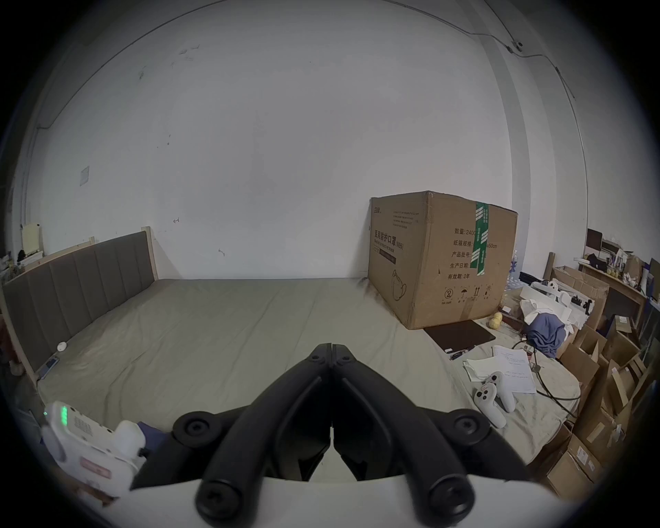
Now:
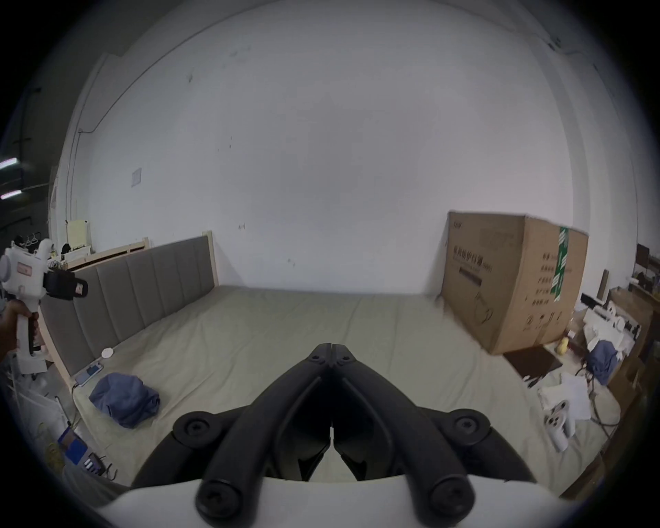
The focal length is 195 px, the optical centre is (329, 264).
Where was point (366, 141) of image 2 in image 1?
[290, 134]
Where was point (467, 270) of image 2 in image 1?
[385, 250]
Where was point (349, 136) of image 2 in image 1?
[275, 129]
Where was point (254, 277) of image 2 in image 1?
[189, 270]
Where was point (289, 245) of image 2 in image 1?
[219, 236]
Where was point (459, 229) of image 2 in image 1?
[378, 213]
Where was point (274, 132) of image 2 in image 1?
[208, 128]
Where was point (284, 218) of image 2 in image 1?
[214, 210]
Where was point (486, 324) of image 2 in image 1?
[402, 300]
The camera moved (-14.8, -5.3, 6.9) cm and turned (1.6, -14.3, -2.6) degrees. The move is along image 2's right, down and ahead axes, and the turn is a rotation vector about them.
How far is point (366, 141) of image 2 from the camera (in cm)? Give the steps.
In image 1: (290, 134)
Lens distortion: too large to triangulate
Estimated depth ≈ 94.0 cm
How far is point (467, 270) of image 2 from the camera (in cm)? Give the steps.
In image 1: (385, 250)
Lens distortion: too large to triangulate
Estimated depth ≈ 77.8 cm
